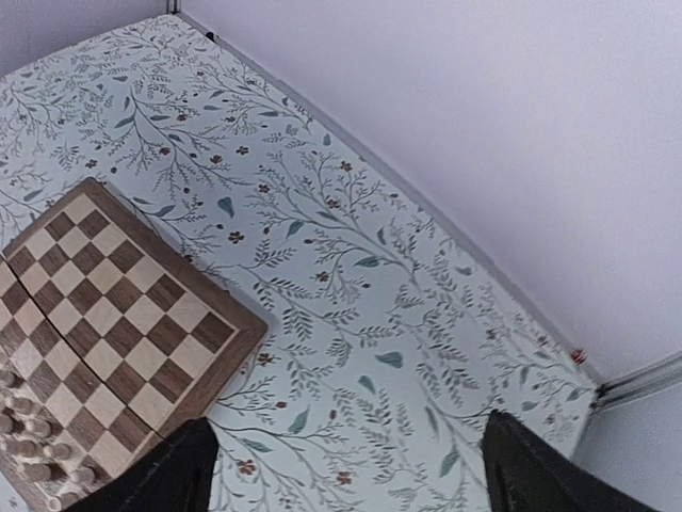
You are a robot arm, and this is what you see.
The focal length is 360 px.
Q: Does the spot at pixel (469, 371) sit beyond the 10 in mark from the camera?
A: Yep
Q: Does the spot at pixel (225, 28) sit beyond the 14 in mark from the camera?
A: Yep
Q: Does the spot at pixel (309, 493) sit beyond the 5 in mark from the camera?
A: Yep
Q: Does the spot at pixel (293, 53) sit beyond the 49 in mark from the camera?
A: Nope
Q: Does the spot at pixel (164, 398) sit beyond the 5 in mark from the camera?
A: Yep
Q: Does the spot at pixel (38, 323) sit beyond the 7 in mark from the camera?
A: Yep
